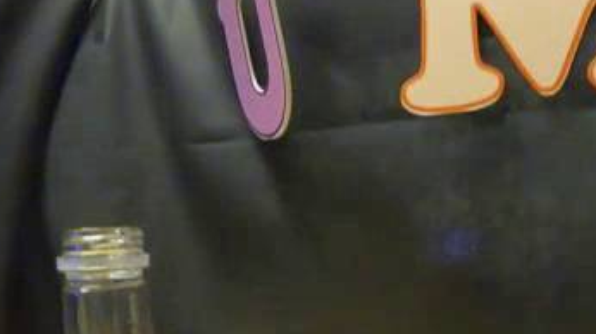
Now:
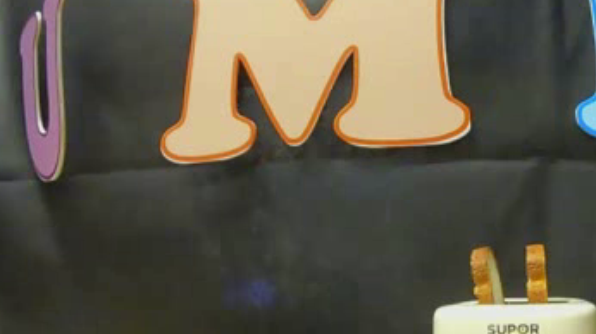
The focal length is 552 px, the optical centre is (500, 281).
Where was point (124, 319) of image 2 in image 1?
[360, 278]
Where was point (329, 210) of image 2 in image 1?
[586, 162]
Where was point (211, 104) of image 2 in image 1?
[451, 54]
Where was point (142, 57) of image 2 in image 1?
[360, 13]
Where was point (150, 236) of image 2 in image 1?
[390, 193]
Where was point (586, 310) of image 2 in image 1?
out of view
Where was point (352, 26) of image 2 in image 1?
out of view
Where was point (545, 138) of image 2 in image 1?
out of view
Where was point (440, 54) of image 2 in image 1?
out of view
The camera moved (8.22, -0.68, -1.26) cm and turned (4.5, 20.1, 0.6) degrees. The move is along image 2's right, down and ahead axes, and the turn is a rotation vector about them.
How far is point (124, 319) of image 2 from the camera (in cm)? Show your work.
Same point in image 1: (360, 278)
Lens distortion: too large to triangulate
Depth by eye ≈ 59.7 cm
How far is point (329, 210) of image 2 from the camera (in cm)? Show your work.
Same point in image 1: (586, 162)
Lens distortion: too large to triangulate
Depth by eye ≈ 59.8 cm
